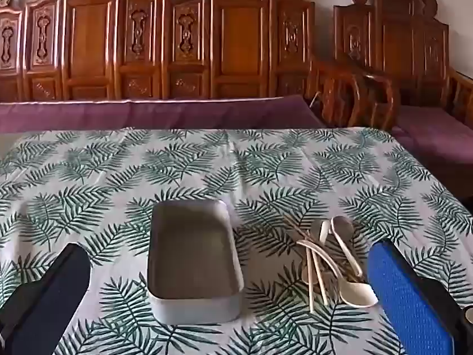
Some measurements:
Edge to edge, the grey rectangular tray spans 13.7 cm.
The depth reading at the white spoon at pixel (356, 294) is 44.9 cm.
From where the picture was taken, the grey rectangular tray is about 46.9 cm away.
